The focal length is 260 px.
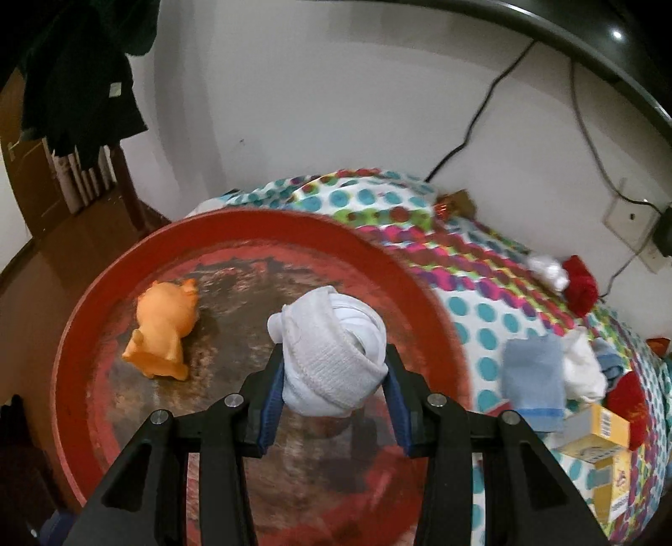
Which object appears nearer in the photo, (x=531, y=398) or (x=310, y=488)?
(x=310, y=488)

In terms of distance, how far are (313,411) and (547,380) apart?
0.622 ft

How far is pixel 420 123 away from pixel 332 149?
178mm

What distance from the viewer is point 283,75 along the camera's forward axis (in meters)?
0.37

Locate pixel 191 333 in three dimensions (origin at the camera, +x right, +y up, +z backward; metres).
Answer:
(-0.121, -0.041, -0.193)

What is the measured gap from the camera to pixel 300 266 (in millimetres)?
256

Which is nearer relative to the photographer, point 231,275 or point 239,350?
point 239,350

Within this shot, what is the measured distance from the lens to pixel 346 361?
0.09 meters

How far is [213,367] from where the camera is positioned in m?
0.18

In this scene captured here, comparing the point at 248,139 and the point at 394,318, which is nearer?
the point at 394,318

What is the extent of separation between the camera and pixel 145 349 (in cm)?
13.3

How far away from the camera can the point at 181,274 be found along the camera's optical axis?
9.25 inches

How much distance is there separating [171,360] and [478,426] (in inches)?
6.75

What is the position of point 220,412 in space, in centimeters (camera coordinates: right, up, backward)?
(-3.4, -3.8, -6.6)

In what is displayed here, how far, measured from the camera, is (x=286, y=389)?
0.10 metres

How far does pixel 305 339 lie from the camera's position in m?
0.10

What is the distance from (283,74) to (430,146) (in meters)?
0.32
